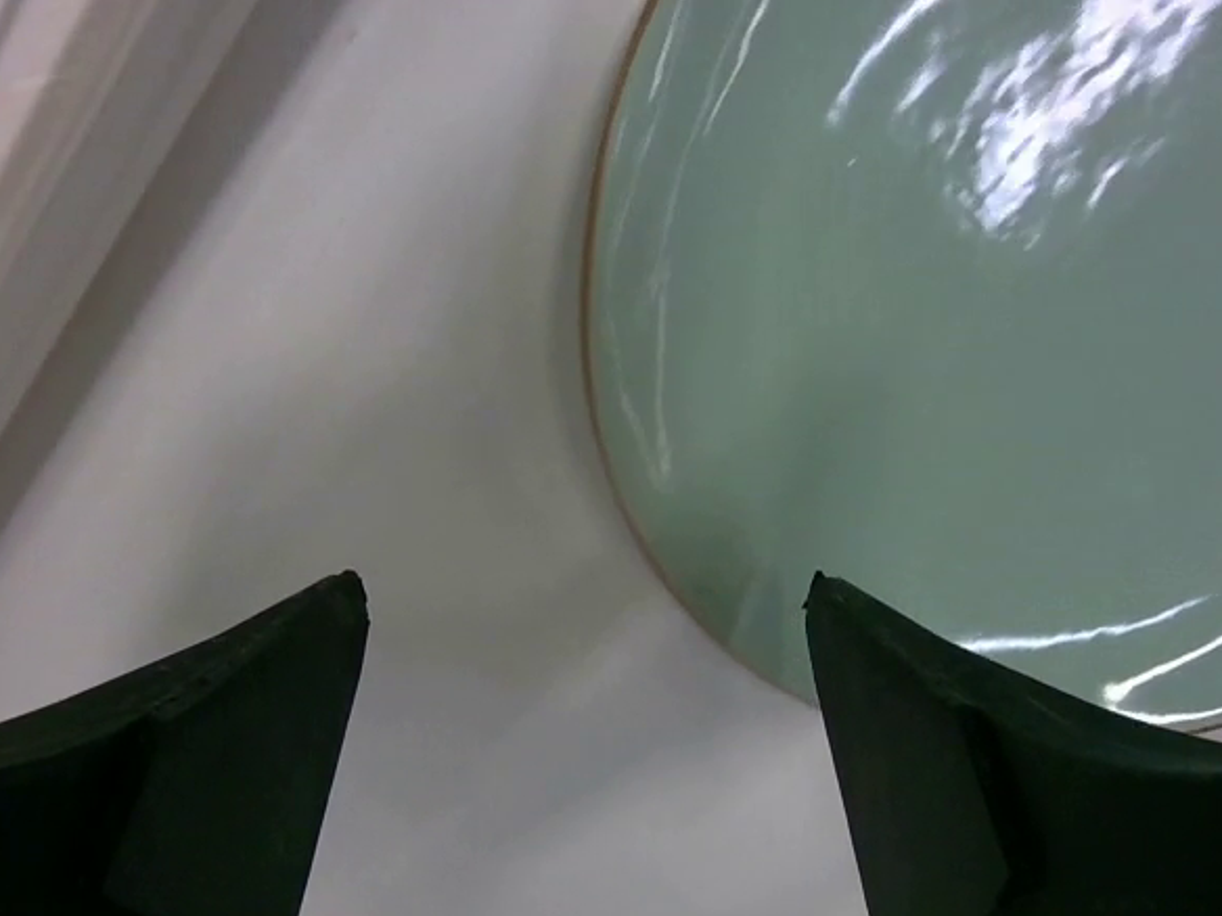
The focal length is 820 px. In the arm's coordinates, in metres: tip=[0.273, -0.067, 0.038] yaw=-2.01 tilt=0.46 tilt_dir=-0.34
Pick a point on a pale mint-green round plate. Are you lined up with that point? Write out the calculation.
Pale mint-green round plate: pixel (936, 254)
Going straight down, the gripper lands at: (597, 518)
Offset right in the picture: about 0.065 m
Offset up in the picture: about 0.056 m
Picture right, in the arm's axes = (cos(yaw), sin(yaw)) = (cos(-2.01), sin(-2.01)) = (-0.425, -0.905)
Picture up, in the arm's axes = (-sin(yaw), cos(yaw)) = (0.905, -0.425)
Move = offset right * picture right + offset up * picture up = 0.065 * (-0.425, -0.905) + 0.056 * (0.905, -0.425) = (0.023, -0.083) m
New position = tip + move = (0.273, -0.067) + (0.023, -0.083) = (0.296, -0.150) m
Length of the move = sqrt(0.023^2 + (-0.083)^2) = 0.086 m
Lined up (within 0.02 m)? 0.086 >= 0.02, so no
